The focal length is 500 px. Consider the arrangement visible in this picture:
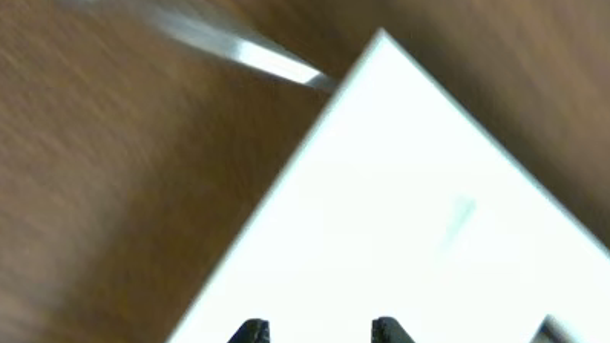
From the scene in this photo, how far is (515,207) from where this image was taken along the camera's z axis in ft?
0.82

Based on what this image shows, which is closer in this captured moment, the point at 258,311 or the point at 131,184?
the point at 131,184

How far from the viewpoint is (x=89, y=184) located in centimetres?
21.1

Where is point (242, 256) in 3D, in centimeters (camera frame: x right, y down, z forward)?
(-2.9, 3.9, 23.3)

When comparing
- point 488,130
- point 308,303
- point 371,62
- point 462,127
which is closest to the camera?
point 371,62

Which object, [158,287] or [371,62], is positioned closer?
[371,62]

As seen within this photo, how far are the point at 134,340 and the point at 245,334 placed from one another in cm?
17.0

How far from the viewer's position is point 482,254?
264 millimetres

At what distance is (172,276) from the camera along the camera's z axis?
233mm

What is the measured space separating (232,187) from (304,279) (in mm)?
58

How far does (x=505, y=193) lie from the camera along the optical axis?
243 millimetres

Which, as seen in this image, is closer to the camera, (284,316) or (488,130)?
(284,316)

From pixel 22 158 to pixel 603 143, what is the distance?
338 mm

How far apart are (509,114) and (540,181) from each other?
0.178 feet

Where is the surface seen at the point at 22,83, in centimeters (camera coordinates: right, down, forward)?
(-10.8, -3.4, 19.4)

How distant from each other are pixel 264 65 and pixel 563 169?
0.698 ft

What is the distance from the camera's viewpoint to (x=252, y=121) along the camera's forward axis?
0.23 meters

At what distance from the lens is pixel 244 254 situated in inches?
9.16

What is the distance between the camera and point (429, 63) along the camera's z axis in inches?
10.29

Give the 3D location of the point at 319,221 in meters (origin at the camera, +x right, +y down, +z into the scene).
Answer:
(0.007, 0.024, 0.241)

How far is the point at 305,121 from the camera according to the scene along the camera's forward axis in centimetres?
24.2

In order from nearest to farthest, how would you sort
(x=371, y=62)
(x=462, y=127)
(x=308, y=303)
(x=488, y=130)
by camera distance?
(x=371, y=62) < (x=462, y=127) < (x=308, y=303) < (x=488, y=130)

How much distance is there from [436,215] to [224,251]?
105 mm
